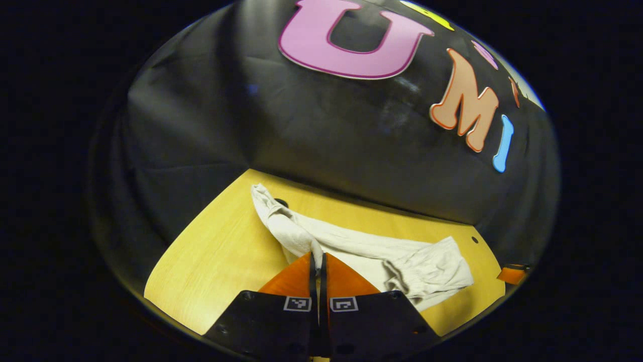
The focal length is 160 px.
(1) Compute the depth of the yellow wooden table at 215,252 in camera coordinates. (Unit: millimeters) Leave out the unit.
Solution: 220
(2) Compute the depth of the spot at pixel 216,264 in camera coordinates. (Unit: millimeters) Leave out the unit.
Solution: 200
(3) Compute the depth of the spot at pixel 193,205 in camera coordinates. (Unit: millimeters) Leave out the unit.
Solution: 385
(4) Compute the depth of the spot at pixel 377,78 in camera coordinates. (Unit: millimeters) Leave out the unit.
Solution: 230
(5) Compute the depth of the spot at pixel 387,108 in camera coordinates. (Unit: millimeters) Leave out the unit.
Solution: 274
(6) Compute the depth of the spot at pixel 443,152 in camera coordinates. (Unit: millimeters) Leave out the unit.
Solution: 312
